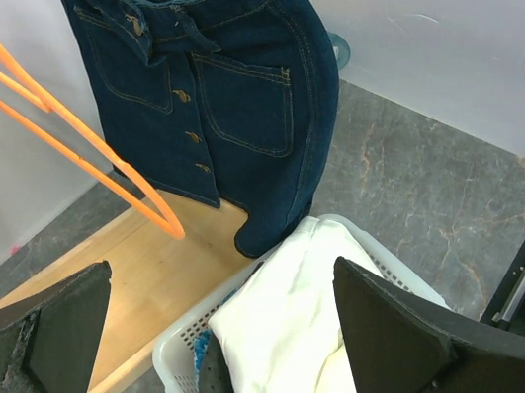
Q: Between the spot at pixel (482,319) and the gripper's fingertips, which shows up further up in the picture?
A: the gripper's fingertips
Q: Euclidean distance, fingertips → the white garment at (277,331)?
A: approx. 322mm
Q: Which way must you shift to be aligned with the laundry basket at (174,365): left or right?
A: left
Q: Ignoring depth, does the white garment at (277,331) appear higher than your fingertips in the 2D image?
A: no
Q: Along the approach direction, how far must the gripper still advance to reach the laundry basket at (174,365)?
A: approx. 98mm
